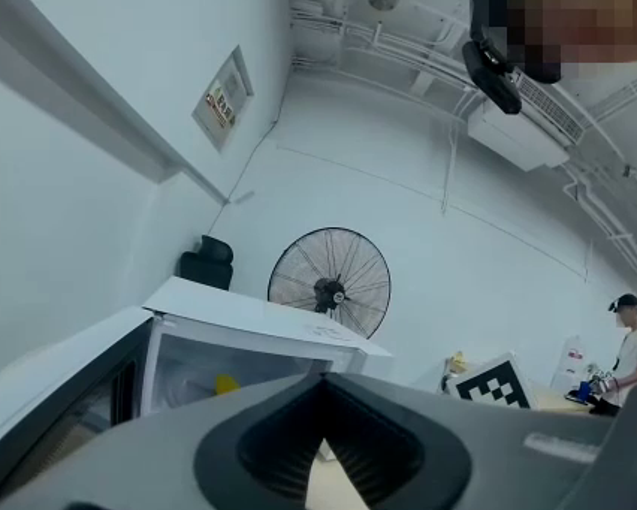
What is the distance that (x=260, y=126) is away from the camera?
1.778m

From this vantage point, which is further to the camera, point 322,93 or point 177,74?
point 322,93

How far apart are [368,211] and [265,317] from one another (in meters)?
1.654

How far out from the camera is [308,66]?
1.850m

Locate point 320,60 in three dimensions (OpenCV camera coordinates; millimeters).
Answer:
(20, -1879, 1800)

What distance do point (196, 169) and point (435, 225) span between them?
1.935 meters

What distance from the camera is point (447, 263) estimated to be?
6.207 ft

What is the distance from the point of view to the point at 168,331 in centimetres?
25.3

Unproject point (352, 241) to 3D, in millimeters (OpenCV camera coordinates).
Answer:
(196, -79, 1303)

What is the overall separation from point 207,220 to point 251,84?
103.9 cm

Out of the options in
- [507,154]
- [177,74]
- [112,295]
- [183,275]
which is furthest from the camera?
[507,154]

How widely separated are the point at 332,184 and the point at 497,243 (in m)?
1.755

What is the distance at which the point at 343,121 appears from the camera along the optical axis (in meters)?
1.963

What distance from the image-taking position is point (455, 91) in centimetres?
185.0

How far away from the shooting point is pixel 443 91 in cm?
192.1

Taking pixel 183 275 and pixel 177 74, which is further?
pixel 183 275

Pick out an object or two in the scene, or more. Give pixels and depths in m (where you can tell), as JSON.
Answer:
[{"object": "corn", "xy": [226, 383], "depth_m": 0.407}, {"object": "person", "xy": [633, 337]}]

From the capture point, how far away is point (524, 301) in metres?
1.904
